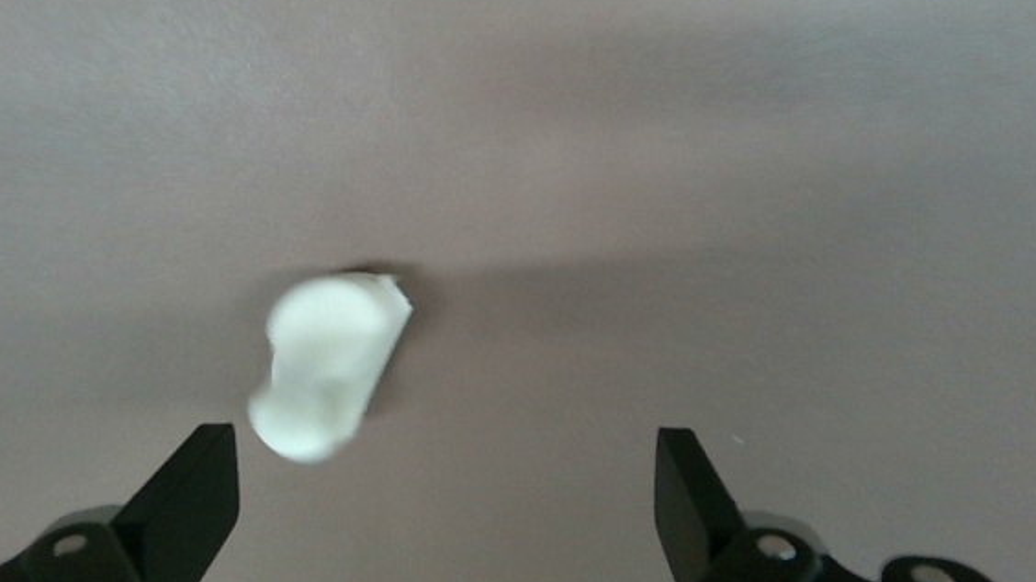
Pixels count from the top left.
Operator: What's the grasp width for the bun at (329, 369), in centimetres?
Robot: 4.5 centimetres
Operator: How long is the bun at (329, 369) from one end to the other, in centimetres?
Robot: Around 6.9 centimetres, longest side.
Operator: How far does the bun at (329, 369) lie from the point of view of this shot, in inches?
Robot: About 10.1 inches from the camera.
